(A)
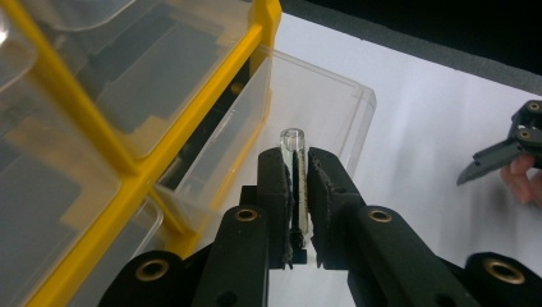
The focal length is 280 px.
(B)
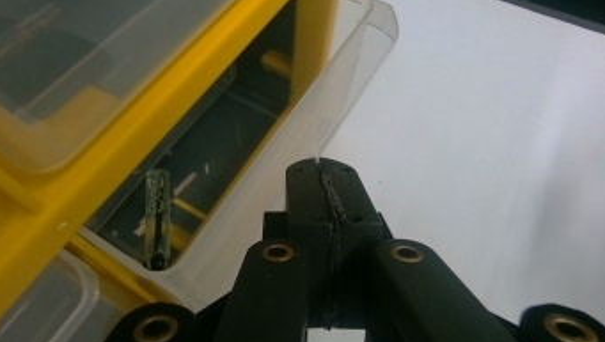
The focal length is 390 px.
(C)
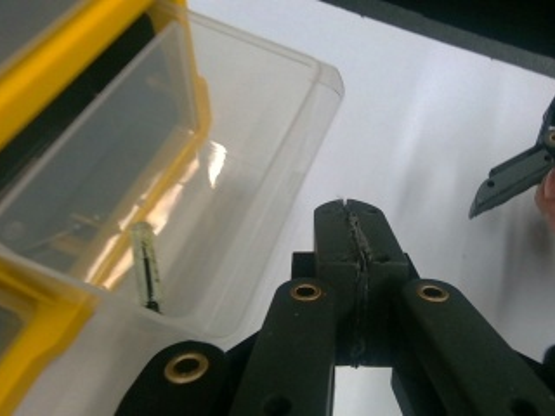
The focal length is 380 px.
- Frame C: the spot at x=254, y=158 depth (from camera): 25.6 cm
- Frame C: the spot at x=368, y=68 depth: 30.5 cm
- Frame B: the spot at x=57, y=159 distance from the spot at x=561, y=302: 22.7 cm
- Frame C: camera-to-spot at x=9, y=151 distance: 12.9 cm
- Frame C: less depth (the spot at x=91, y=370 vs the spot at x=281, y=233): the spot at x=91, y=370
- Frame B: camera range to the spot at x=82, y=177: 8.0 cm
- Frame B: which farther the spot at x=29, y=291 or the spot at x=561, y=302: the spot at x=561, y=302
